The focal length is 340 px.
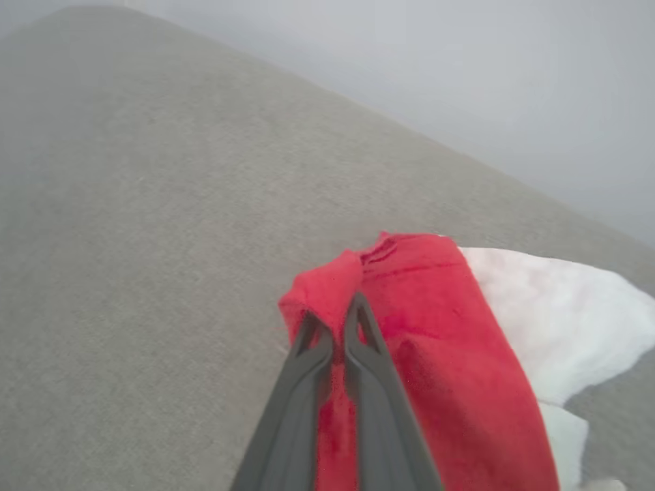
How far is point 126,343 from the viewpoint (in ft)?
0.73

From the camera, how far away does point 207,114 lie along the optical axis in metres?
0.34

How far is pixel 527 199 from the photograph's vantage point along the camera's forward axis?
0.29 meters

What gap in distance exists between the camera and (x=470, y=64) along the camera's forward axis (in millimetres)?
370

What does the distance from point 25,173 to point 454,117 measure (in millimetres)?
467

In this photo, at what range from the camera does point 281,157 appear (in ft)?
1.00

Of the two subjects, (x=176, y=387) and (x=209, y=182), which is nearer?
(x=176, y=387)

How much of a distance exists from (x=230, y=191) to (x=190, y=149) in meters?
0.07

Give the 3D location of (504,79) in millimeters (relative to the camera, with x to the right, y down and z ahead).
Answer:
(193, -181, 361)

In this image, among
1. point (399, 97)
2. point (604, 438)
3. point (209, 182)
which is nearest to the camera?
point (604, 438)

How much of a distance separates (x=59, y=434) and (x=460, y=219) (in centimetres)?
31.5

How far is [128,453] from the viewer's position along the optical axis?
195mm

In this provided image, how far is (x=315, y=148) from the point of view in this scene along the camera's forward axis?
31.2 centimetres

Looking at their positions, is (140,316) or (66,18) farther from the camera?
(66,18)

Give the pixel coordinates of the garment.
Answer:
[440,321]

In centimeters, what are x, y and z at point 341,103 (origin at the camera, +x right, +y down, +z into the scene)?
(1.5, -14.8, 35.1)

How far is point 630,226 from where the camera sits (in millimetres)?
398

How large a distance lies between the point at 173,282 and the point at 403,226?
0.581ft
